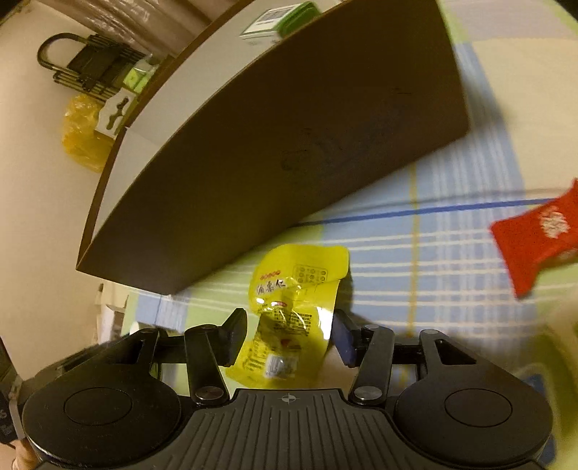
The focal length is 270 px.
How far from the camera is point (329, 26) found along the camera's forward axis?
8.1cm

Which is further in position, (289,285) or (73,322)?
(73,322)

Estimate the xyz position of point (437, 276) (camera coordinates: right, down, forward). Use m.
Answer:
(0.085, 0.015, 0.138)

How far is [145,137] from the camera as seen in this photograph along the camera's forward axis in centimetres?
35.5

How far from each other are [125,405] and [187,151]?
12.0 cm

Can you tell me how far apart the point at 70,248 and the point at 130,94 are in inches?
37.79

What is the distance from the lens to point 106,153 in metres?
1.183

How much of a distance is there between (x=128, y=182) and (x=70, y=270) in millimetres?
1446

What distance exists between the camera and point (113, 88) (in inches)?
48.04

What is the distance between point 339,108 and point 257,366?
159 mm

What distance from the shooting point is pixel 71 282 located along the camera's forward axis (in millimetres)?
1229

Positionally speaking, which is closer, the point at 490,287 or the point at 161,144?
the point at 490,287

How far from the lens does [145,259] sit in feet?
0.696

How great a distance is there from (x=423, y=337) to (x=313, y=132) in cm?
11.1

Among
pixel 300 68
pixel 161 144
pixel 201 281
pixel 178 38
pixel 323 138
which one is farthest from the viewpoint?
pixel 178 38

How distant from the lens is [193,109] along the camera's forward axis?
337mm

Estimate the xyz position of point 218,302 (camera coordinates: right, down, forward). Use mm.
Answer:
(-66, 49, 244)

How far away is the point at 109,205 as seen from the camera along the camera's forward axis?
0.881 ft

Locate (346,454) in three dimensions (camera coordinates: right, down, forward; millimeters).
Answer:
(11, 38, 39)

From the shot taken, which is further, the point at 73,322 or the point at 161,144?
the point at 73,322

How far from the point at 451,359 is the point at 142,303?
37.9 cm

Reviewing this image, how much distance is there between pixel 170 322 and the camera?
0.282 metres

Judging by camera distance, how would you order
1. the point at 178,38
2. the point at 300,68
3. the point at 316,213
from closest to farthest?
the point at 300,68
the point at 316,213
the point at 178,38
